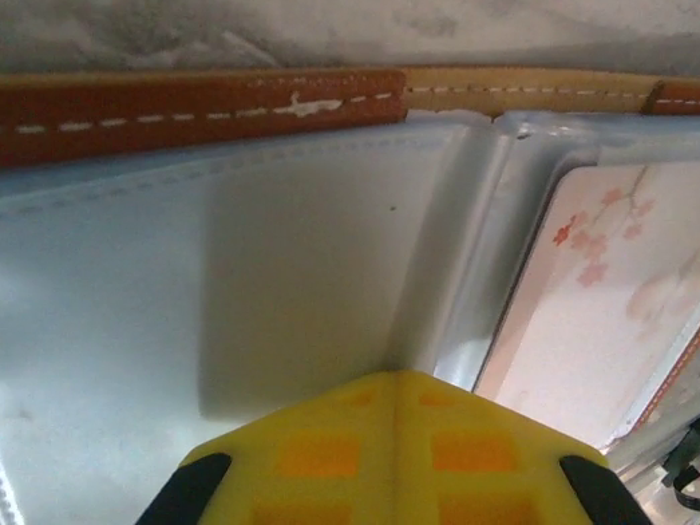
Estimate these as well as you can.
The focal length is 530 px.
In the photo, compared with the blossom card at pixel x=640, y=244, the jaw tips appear lower.
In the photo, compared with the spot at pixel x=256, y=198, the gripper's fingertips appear lower.
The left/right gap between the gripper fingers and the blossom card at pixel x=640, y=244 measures 4.4 cm right.
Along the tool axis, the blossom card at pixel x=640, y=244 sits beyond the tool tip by 1.4 cm.
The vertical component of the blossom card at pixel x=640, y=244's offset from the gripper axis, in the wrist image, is 2.4 cm up.
